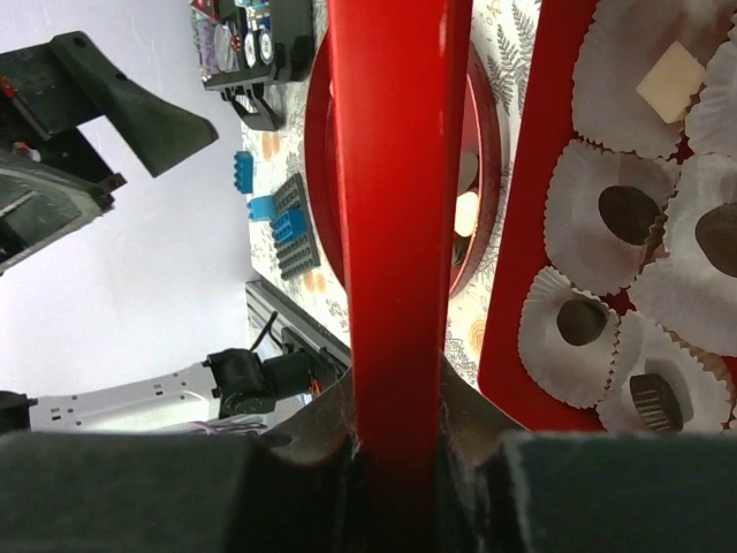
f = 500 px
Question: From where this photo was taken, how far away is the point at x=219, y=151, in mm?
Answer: Around 883 millimeters

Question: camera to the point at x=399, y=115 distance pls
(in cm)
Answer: Around 5.4 centimeters

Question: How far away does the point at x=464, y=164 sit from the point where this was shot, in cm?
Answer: Around 36.1 centimeters

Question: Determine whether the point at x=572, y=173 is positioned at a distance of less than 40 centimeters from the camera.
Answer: Yep

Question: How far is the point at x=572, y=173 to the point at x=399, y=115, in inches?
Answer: Around 10.1 inches

